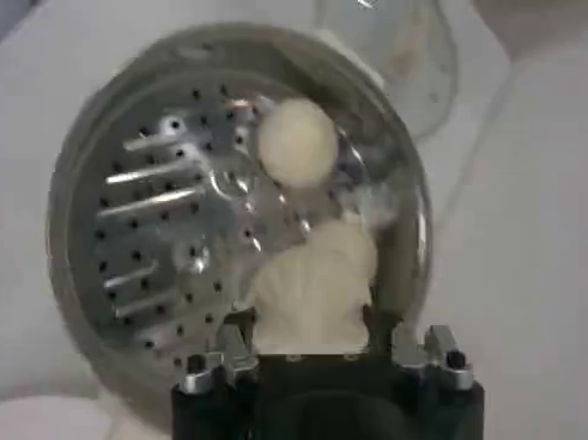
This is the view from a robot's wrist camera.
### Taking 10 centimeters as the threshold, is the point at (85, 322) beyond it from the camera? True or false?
True

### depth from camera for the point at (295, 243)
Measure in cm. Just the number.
35.7

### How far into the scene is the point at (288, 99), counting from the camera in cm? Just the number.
36.3

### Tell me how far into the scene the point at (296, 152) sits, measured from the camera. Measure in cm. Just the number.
31.7

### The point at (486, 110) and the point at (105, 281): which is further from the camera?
point at (486, 110)

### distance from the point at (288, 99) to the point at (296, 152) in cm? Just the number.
7.3

